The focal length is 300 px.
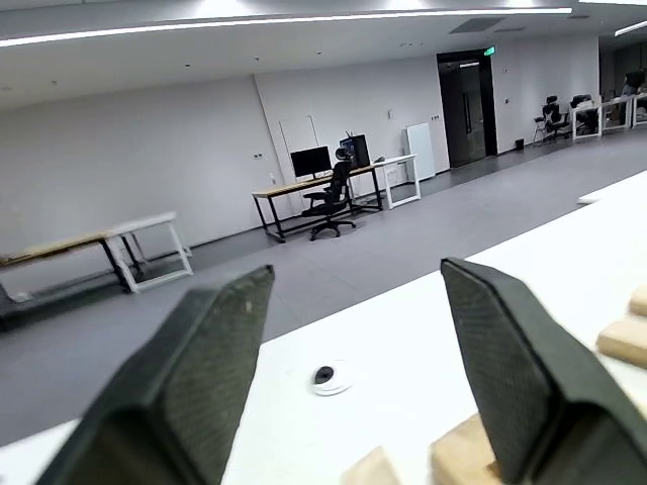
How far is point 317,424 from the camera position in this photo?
0.291 m

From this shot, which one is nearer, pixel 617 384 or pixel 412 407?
pixel 617 384

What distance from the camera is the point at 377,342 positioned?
1.287 ft

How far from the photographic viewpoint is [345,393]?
0.320 metres

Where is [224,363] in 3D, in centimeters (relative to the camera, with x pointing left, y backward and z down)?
(2.5, -6.8, 2.3)

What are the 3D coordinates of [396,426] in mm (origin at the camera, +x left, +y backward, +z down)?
(-53, -272, 150)

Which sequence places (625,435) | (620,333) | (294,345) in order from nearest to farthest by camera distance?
(625,435) < (620,333) < (294,345)

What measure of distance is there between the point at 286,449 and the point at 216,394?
0.253 m

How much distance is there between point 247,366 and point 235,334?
0.012 metres

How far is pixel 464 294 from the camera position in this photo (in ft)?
0.269

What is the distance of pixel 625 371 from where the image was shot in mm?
266

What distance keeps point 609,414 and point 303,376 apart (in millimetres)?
340

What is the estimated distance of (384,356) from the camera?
364 mm

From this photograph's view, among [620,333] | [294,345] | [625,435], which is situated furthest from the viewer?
[294,345]

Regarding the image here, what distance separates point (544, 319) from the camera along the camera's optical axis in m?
0.061

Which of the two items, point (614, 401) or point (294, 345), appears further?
point (294, 345)

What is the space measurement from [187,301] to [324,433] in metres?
0.262

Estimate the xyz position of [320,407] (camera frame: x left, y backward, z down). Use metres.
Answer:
(0.016, -0.310, 0.152)

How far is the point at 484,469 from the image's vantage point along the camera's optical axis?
0.195 m

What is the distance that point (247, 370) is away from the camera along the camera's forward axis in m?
0.080

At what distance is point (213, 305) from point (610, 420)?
0.072 m

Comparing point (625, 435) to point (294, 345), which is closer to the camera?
point (625, 435)

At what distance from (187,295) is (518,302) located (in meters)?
0.073
